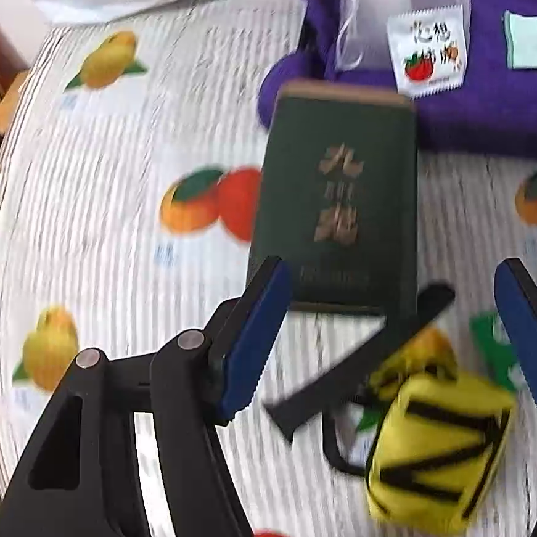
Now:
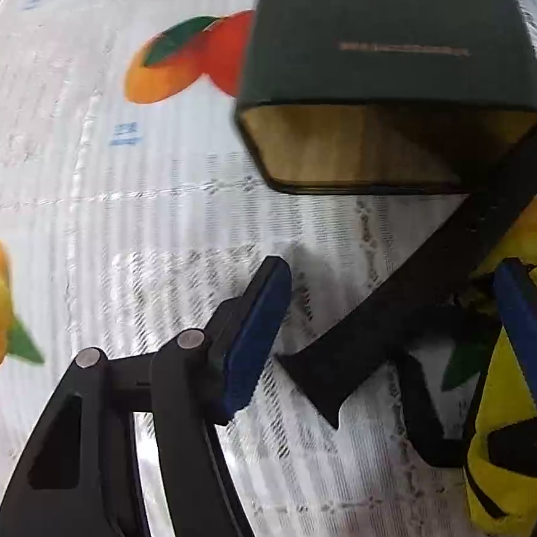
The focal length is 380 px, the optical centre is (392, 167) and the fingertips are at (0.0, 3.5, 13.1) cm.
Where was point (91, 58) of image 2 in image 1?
[130, 181]
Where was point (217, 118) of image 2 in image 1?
[229, 256]
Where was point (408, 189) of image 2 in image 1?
[347, 312]
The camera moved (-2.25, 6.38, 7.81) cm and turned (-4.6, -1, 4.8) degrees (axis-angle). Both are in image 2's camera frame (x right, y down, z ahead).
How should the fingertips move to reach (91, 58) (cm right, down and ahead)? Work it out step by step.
Same point in image 1: (130, 181)
Lens distortion: too large to triangulate
Depth by eye ≈ 14.3 cm
Right of the camera ≈ -15.5 cm
Down from the camera ≈ -5.6 cm
Offset = (right, down, depth) − fingertips = (-15.5, -5.6, 14.3) − (0.0, 3.5, 13.1) = (-15.5, -9.1, 1.2) cm
Would closing now pinch that exact spot? no
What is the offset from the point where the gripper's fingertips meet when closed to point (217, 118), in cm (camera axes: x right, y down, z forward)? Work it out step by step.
Same point in image 1: (229, 256)
Lens distortion: too large to triangulate
Depth by eye ≈ 13.9 cm
Right of the camera ≈ -7.0 cm
Down from the camera ≈ -1.9 cm
Offset = (right, down, depth) − fingertips = (-7.0, -1.9, 13.9) − (0.0, 3.5, 13.1) = (-7.0, -5.4, 0.8) cm
Would closing now pinch that exact spot? no
